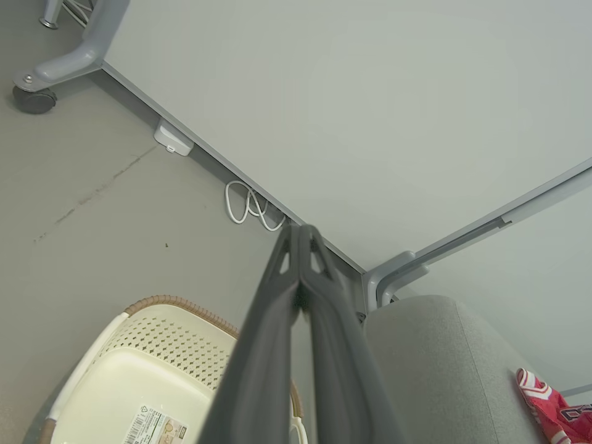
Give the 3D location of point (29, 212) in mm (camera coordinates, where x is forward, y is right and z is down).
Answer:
(483, -427, -15)

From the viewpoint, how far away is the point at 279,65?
623 mm

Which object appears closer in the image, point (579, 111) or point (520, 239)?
point (579, 111)

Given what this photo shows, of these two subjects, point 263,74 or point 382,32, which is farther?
point 263,74

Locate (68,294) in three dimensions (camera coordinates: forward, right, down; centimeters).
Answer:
(46.3, -34.5, 11.0)

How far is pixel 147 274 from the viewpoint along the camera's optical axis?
56.3cm

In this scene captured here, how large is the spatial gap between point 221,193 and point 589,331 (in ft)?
4.427

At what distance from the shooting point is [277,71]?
2.070ft

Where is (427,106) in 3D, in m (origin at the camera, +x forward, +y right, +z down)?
(0.633, 0.288, -0.251)

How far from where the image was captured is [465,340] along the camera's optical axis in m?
0.560

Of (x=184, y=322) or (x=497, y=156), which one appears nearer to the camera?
(x=184, y=322)

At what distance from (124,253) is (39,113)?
0.330m

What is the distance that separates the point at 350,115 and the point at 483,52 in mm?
284

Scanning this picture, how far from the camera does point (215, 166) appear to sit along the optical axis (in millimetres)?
863

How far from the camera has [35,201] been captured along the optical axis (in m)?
0.497

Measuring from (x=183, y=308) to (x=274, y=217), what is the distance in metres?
0.536

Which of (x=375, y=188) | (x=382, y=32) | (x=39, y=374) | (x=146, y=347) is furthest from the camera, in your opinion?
(x=375, y=188)

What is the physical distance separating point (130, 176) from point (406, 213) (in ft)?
2.254

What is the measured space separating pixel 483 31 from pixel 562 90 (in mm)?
218

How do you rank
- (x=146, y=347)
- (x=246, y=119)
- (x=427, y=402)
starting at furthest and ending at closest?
(x=246, y=119)
(x=427, y=402)
(x=146, y=347)

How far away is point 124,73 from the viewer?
0.679 metres

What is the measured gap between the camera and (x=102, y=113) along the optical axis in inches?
27.04

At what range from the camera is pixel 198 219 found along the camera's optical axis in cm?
71.8
